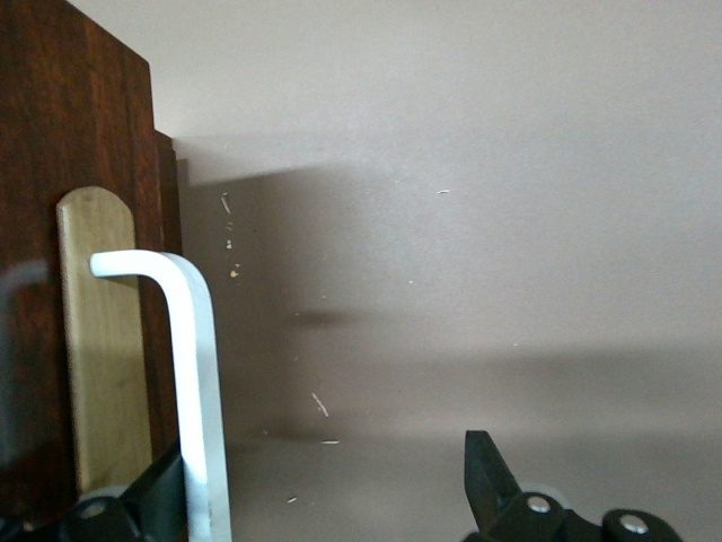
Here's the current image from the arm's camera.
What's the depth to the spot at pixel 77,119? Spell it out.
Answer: Fifteen centimetres
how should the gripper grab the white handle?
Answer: close the jaws around its long straight part
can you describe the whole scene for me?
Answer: on the left there's a dark reddish-brown wooden panel with a pale wood plate and a white bent handle sticking out of it. the rest is mostly a plain greyish surface with soft shadows and a few small pale specks or scratches. black gripper fingers with silver screws poke in at the bottom.
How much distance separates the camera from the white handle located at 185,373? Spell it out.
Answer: Thirteen centimetres
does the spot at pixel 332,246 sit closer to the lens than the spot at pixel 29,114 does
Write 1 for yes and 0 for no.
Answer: 0
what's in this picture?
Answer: a close-up from a gripper camera of a white bent handle on a dark wooden piece with a light wood plate, next to a plain greyish surface.
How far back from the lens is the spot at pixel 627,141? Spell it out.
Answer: Twenty-three centimetres
